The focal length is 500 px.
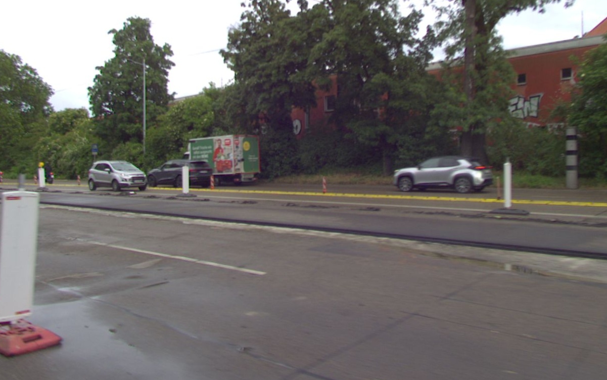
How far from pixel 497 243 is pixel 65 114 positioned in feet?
200

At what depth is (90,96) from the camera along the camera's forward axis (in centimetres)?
4545

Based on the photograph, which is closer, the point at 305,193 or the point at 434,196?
the point at 434,196

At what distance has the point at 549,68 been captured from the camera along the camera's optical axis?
28788 millimetres

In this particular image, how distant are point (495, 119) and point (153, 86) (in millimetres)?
30210

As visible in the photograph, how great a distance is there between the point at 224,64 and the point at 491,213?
91.4ft

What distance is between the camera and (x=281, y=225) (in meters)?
12.2

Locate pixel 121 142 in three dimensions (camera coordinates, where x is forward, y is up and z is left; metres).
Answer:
(44.38, 4.05, 16.17)

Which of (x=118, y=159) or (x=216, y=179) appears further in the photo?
(x=118, y=159)

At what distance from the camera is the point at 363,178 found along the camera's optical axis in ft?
94.6

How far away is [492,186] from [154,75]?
3426 cm

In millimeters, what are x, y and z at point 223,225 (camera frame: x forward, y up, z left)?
(13148, -900, 2091)

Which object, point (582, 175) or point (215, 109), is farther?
point (215, 109)

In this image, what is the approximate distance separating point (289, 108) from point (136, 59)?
67.8 ft

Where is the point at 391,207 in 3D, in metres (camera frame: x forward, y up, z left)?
(15.91, -0.52, -2.76)

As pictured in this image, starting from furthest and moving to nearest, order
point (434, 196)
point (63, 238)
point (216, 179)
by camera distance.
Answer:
point (216, 179) → point (434, 196) → point (63, 238)

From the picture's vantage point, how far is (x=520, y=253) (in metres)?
8.29

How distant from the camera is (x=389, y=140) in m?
26.4

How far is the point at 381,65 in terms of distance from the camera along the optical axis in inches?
1012

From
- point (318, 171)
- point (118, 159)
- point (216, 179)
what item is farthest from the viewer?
point (118, 159)

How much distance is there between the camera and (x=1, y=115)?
6596cm

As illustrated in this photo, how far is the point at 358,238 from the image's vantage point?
10.4 m

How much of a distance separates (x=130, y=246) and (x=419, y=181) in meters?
14.2
